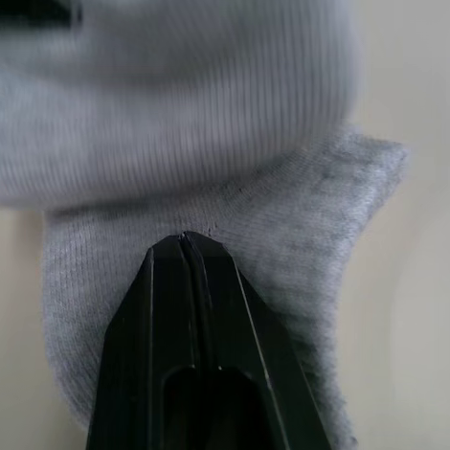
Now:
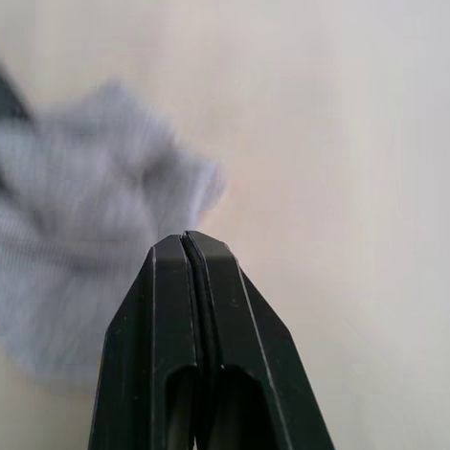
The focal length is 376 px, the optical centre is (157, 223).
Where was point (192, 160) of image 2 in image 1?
[359, 146]
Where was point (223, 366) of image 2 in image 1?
on the gripper
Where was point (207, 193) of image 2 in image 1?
[375, 199]
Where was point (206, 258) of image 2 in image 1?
on the gripper
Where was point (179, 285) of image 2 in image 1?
on the gripper
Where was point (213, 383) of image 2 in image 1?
on the gripper
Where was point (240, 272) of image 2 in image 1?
on the gripper
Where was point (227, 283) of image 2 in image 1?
on the gripper
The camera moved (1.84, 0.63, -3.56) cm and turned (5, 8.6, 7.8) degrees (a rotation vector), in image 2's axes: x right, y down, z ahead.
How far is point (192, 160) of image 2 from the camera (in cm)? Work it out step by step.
Same point in image 1: (359, 146)
Lens distortion: small
Without the rotation = (359, 146) rotated by (-5, -8.6, -7.8) degrees = (280, 162)
Parallax in x = 280 - 192 = 88 px
Pixels from centre = 280 - 157 = 123 px
Depth = (focal length · move right - pixels from centre · move ahead) / parallax = (376 · 1.84 - 123 · (-3.56)) / 88 = (691.84 - (-437.88)) / 88 = 1129.72 / 88 = 12.8 cm
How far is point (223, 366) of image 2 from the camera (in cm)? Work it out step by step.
Same point in image 1: it moves with the camera, so can't triangulate
Depth ≈ 5.5 cm
